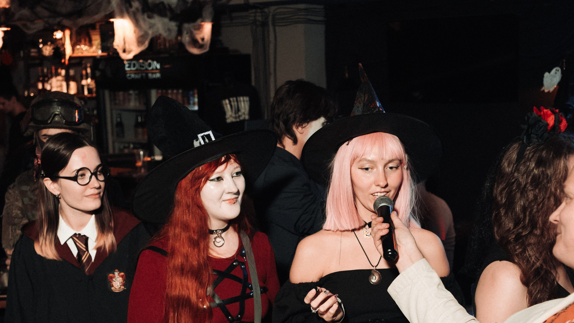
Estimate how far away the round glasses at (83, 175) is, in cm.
241.4
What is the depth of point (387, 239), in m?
2.015
